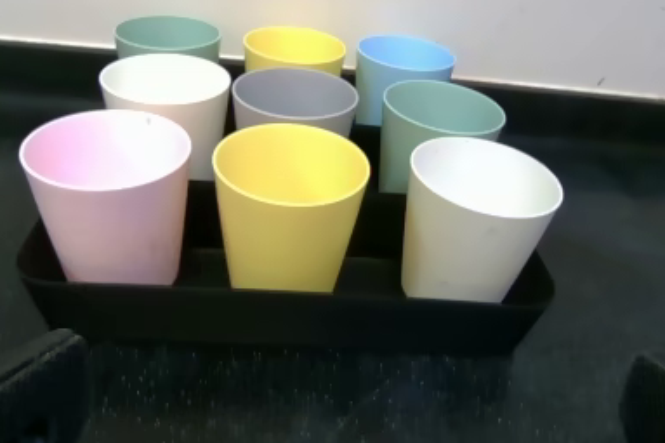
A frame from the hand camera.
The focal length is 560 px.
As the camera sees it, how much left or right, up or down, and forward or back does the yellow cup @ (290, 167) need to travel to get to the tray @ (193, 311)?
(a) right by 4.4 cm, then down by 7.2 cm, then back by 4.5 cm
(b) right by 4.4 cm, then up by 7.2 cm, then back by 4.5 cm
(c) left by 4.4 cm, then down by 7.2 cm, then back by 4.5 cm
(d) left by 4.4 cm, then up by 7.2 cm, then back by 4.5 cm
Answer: (c)
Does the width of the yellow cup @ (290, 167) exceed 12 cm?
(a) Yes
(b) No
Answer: (b)
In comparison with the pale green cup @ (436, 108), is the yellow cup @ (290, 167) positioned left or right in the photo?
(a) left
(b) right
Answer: (a)
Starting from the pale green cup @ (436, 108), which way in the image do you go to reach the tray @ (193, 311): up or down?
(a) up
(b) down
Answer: (b)
